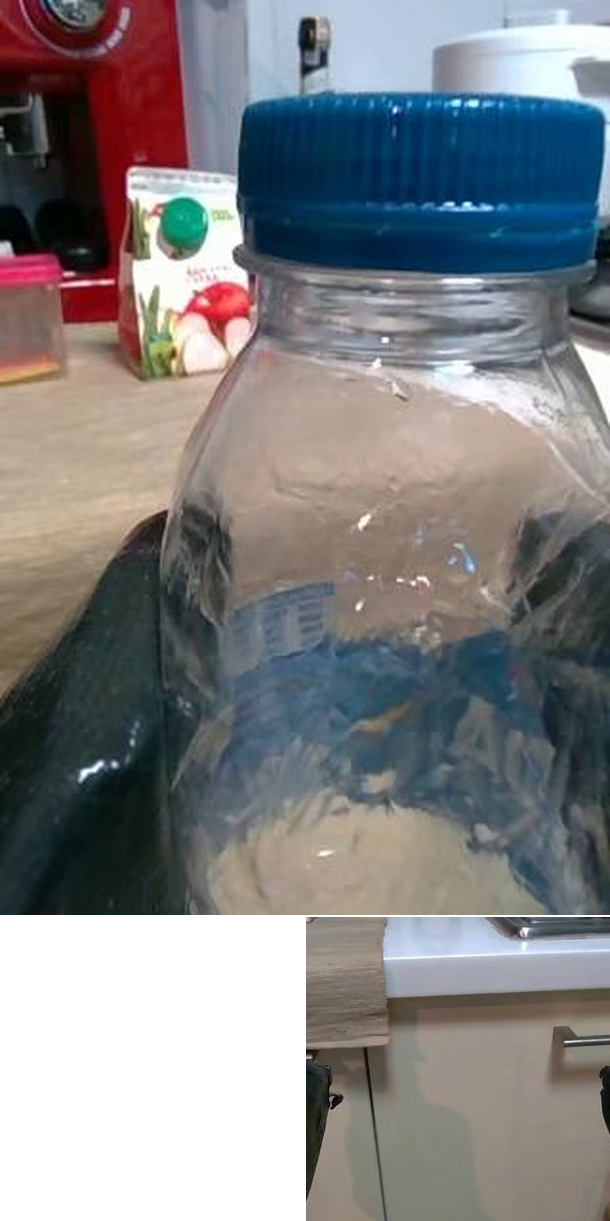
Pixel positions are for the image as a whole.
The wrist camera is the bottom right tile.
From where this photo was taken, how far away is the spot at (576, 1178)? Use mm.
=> 491 mm
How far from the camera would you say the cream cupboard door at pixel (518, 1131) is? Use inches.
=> 17.6 in
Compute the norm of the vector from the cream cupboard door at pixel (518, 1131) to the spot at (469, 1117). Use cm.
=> 5.7 cm
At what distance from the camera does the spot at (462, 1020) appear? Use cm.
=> 36.9 cm
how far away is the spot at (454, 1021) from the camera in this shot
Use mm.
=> 369 mm
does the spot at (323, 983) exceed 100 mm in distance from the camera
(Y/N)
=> Y
